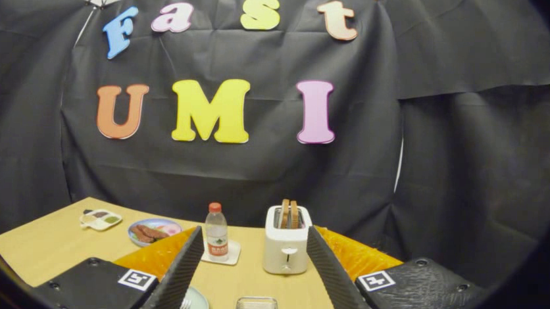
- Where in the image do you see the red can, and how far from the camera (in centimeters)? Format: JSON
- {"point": null, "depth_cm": null}
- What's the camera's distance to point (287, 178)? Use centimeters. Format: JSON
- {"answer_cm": 89.7}
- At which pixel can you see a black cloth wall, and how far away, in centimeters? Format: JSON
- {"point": [241, 171], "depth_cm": 88.3}
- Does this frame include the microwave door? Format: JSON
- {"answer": false}
